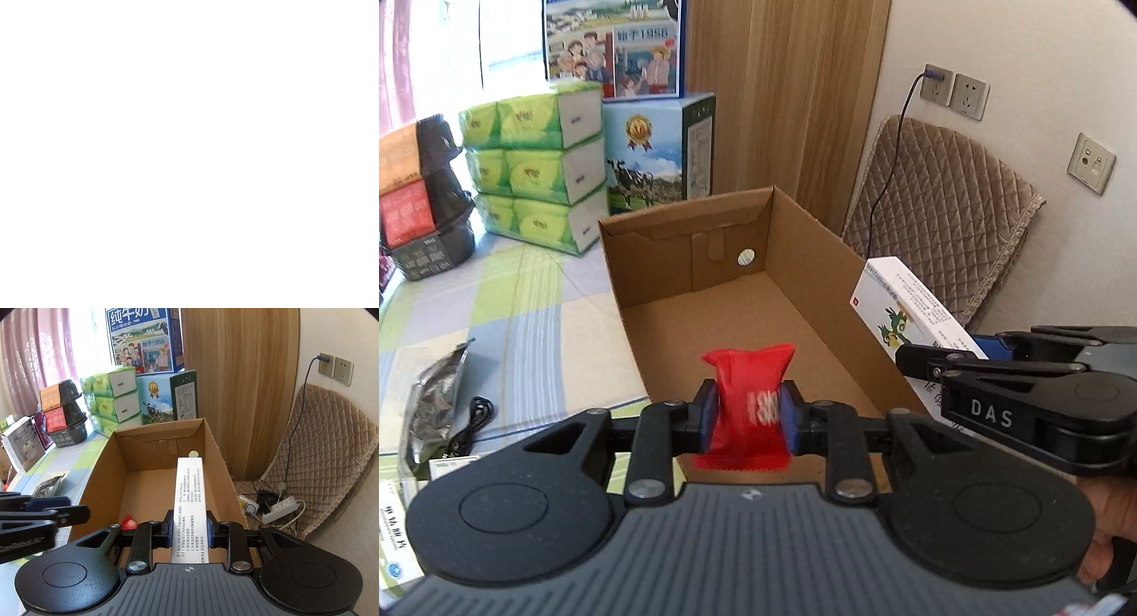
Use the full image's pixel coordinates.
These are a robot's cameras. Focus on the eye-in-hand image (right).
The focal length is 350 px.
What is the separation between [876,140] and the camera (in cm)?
73.7

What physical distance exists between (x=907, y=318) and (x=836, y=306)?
177 mm

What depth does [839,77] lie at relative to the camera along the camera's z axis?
0.683m

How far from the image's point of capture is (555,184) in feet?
1.349

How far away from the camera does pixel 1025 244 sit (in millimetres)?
539

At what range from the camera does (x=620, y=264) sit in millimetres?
374

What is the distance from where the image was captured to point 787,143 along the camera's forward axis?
29.52 inches

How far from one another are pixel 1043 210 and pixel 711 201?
61.0cm

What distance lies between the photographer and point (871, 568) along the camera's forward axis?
1.55 inches

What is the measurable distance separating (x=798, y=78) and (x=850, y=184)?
367mm

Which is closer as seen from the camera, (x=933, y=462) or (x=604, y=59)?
(x=933, y=462)

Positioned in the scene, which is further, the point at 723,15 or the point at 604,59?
the point at 723,15

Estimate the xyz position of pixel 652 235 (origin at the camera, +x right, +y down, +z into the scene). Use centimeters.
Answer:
(-10.7, -7.1, 36.9)

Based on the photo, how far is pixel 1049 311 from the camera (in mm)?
519

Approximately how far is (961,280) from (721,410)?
0.661 meters

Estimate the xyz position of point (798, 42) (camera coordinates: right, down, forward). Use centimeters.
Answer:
(10.0, -54.0, 58.6)

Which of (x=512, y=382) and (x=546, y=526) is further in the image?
(x=512, y=382)
